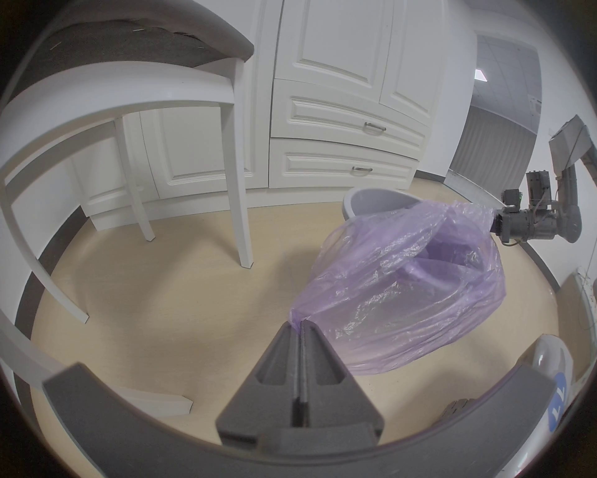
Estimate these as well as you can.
### What's the range from the camera to pixel (333, 225)? Tell me briefly.
The depth is 57.7 cm.

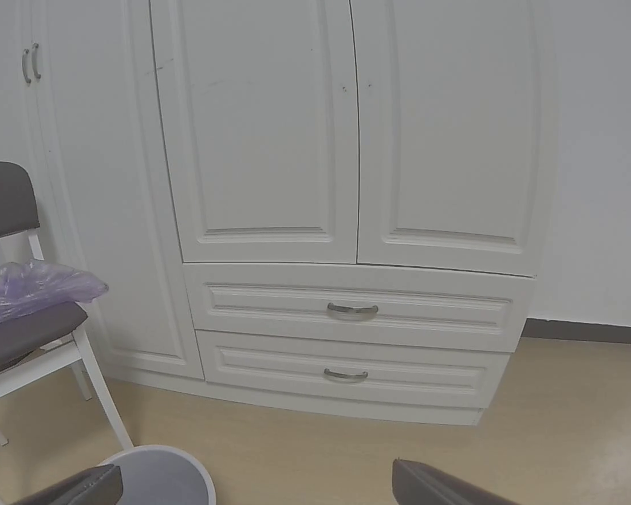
### What's the range from the camera to pixel (205, 185)? Tell me briefly.
The depth is 60.9 cm.

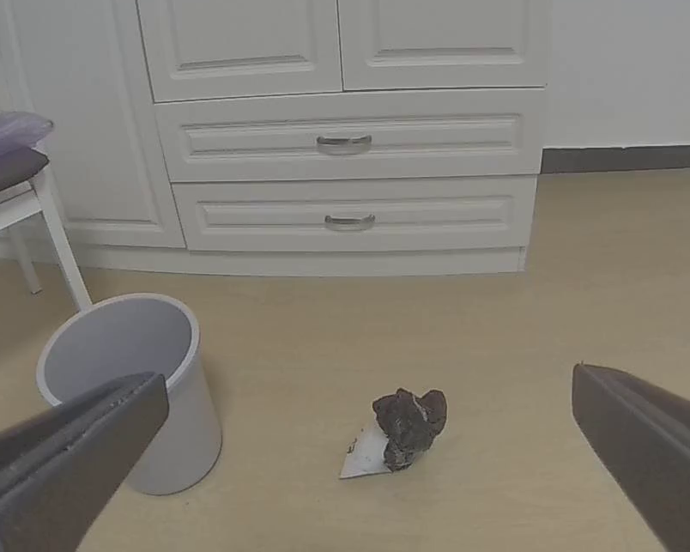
### What's the range from the camera to pixel (15, 19)? Tell me briefly.
The depth is 72.8 cm.

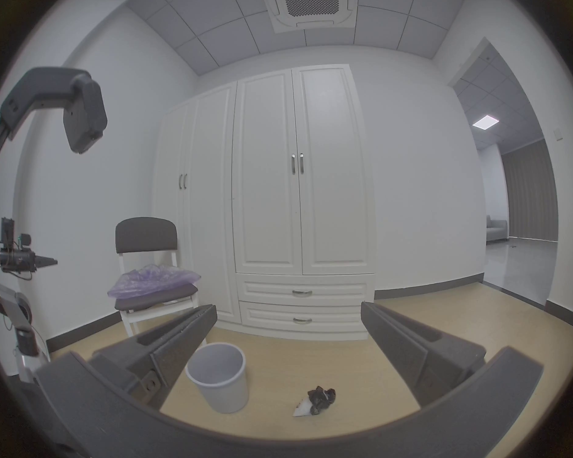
### What's the range from the camera to pixel (339, 137)? Tell me briefly.
The depth is 76.6 cm.

